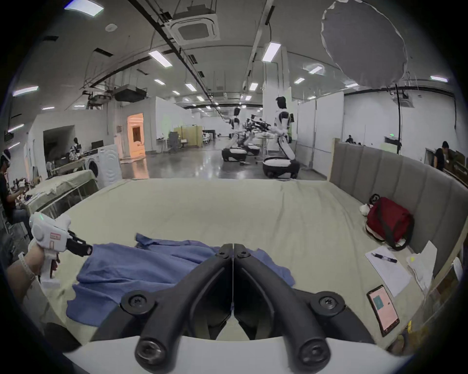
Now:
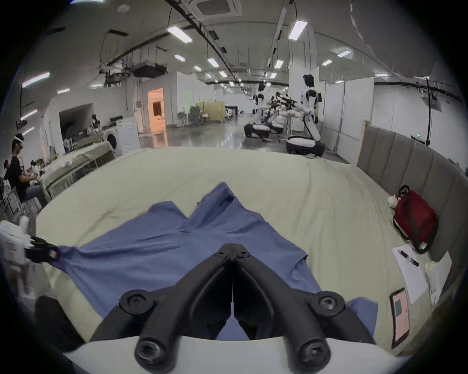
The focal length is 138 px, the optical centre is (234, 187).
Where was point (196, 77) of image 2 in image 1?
[174, 101]
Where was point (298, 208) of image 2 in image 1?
[271, 232]
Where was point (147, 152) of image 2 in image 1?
[130, 183]
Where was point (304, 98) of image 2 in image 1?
[277, 120]
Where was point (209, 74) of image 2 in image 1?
[187, 99]
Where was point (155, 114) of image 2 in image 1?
[135, 139]
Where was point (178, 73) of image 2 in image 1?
[157, 98]
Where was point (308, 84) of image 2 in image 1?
[280, 106]
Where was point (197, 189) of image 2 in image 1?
[181, 223]
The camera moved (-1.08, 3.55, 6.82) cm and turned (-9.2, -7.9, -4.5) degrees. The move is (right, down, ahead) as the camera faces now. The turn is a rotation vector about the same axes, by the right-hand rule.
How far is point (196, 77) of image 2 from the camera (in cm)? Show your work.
Same point in image 1: (174, 101)
Lens distortion: too large to triangulate
Depth ≈ 603.6 cm
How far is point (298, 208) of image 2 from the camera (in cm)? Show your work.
Same point in image 1: (271, 232)
Lens distortion: too large to triangulate
Depth ≈ 40.3 cm
